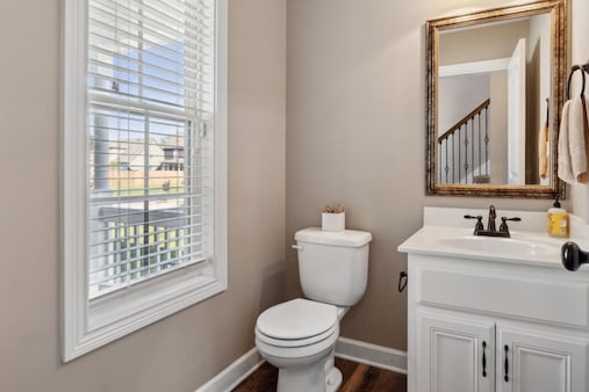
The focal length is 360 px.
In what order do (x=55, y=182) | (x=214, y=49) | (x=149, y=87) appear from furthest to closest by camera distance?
(x=214, y=49)
(x=149, y=87)
(x=55, y=182)

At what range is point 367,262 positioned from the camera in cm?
205

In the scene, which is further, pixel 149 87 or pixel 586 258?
pixel 149 87

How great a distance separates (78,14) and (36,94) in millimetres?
305

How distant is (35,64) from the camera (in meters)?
1.13

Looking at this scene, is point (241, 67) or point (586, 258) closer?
point (586, 258)

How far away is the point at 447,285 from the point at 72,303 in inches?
52.9

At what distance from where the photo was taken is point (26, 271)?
1.15m

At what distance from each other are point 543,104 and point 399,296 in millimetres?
1236

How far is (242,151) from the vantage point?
1968mm

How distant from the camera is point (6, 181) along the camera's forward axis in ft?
3.58

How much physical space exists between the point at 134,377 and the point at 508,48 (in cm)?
223

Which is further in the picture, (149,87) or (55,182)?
(149,87)

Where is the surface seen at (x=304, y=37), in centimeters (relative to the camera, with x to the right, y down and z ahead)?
(7, -101, 224)

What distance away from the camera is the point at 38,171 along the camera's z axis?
116 cm

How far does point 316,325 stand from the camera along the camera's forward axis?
1.62 metres

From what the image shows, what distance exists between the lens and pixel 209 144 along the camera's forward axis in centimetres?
177

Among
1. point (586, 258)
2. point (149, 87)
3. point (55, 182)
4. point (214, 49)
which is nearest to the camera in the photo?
point (586, 258)

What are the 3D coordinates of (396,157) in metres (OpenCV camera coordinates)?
(0.58, -0.22, 2.00)

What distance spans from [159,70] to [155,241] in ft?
2.38

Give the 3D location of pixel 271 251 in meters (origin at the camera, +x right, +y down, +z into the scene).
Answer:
(-0.14, 0.33, 2.25)

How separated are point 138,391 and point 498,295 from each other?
1.43 metres

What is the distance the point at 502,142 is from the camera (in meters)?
1.76
